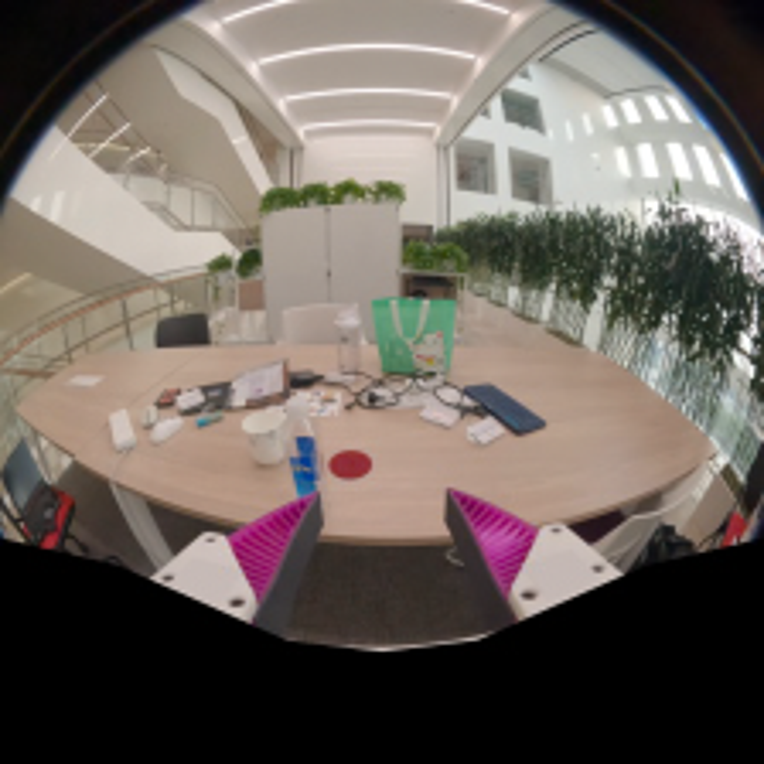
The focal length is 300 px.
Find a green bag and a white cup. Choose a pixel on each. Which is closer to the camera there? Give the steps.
Green bag: at (417, 332), depth ≈ 96.8 cm
White cup: at (267, 438), depth ≈ 55.0 cm
Compare the depths: 55.0 < 96.8
Answer: white cup
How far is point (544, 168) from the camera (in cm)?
403.7
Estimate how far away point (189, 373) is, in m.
1.037
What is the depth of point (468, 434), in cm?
69.1
